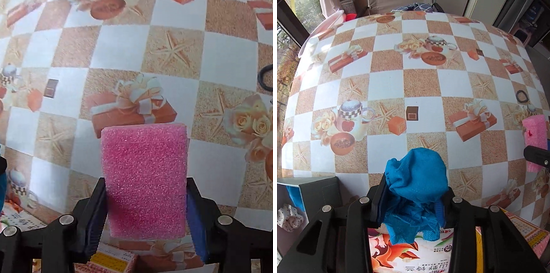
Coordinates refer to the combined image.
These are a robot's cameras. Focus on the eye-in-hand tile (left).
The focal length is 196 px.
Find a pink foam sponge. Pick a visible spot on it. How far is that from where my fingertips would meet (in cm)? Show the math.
Where the fingertips would meet: at (147, 186), depth: about 12.9 cm
Pink foam sponge: at (146, 179), depth: about 10.1 cm
Forward = object depth - fingertip depth = 10.1 - 12.9 = -2.8 cm
Right of the fingertips: about -0.1 cm
Down from the fingertips: about -1.2 cm
Straight-line distance = sqrt(forward^2 + right^2 + down^2) = sqrt((-2.8)^2 + (-0.1)^2 + (-1.2)^2) = 3.0 cm
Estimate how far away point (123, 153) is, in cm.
10.3
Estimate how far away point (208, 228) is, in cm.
6.7
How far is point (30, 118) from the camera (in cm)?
24.1
